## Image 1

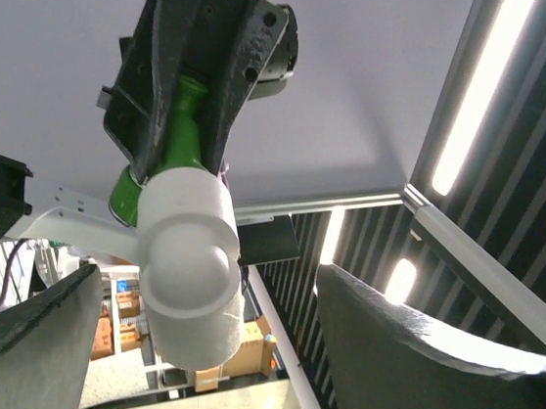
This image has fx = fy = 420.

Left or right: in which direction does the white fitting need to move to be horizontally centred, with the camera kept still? Right
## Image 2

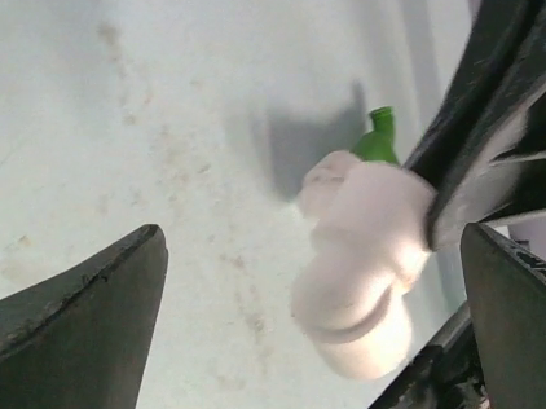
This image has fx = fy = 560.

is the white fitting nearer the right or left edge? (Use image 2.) Right
